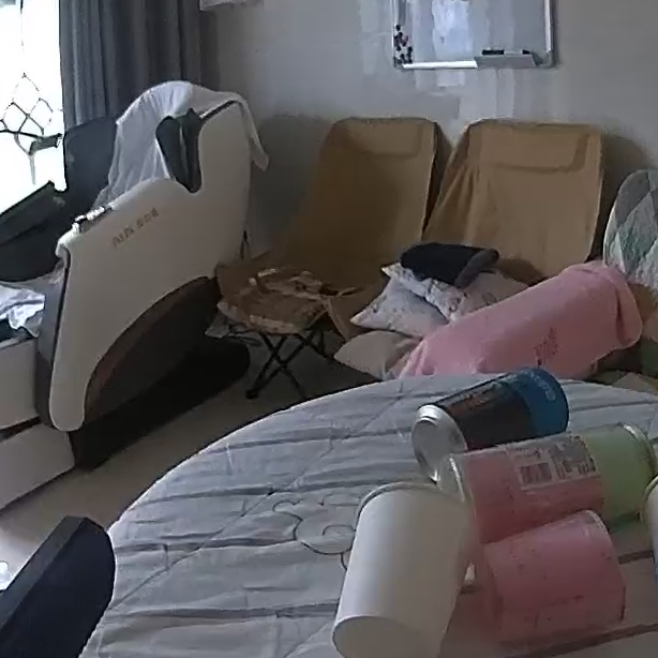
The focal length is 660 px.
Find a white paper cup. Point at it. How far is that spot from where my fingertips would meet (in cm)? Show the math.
Where the fingertips would meet: pixel (381, 502), depth ≈ 13.1 cm
White paper cup: pixel (410, 546), depth ≈ 31.4 cm
Forward = object depth − fingertip depth = 31.4 − 13.1 = 18.3 cm
Right of the fingertips ≈ 1.4 cm
Down from the fingertips ≈ 7.1 cm
Total distance = √(forward² + right² + down²) = √(18.3² + 1.4² + 7.1²) = 19.7 cm
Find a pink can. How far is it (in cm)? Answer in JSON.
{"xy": [554, 580], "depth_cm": 29.6}
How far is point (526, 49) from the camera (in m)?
1.658
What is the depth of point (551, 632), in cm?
30.0
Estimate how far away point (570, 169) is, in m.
1.593
